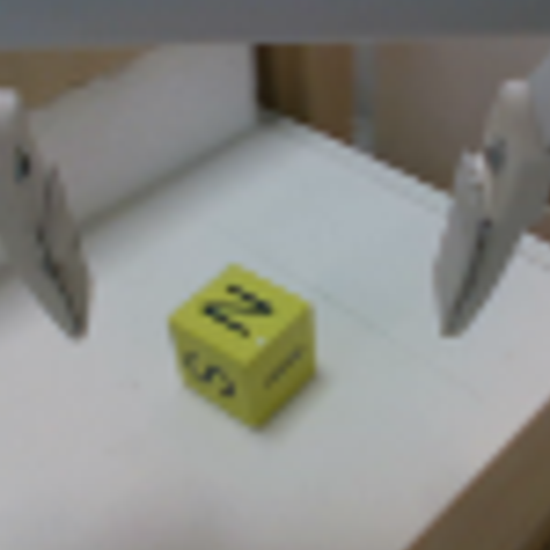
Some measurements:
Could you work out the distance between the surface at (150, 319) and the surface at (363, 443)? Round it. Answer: around 10cm
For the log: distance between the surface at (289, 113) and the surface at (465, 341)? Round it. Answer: around 19cm
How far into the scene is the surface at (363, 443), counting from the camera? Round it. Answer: around 25cm
